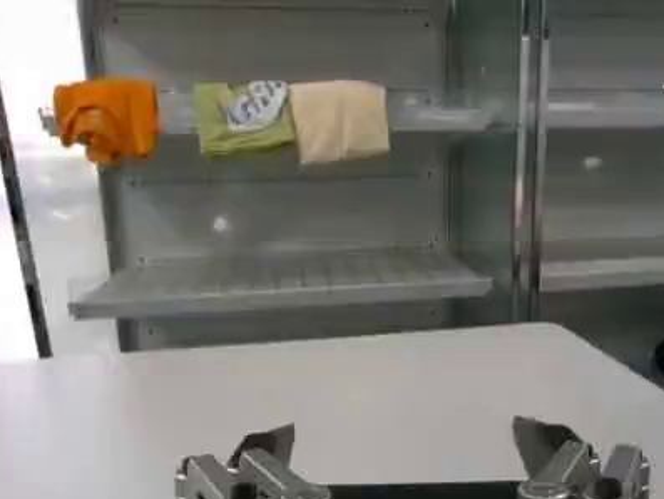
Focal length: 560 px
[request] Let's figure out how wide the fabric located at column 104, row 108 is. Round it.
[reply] Roughly 0.18m.
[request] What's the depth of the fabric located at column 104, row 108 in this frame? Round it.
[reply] I'd say 1.04m.
